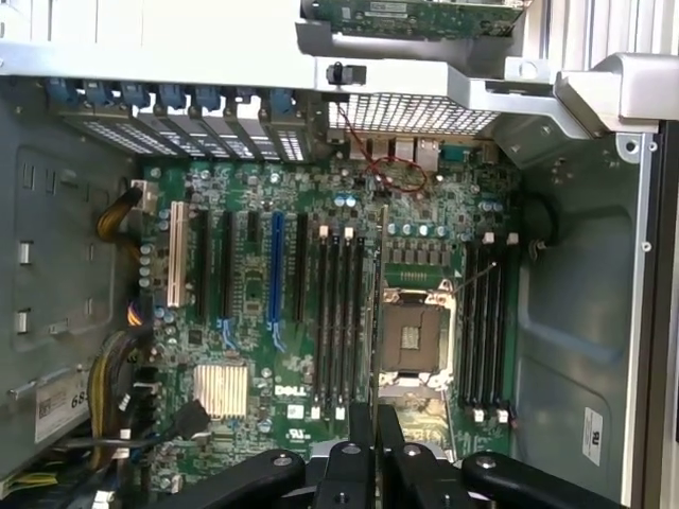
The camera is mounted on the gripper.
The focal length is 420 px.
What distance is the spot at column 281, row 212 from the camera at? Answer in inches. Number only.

13.9

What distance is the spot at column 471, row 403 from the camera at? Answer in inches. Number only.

14.0

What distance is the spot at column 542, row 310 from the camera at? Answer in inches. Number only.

12.7

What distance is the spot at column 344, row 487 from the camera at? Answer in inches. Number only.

3.5

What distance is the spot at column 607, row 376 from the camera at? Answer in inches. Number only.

9.3

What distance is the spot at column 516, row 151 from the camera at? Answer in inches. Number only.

11.4

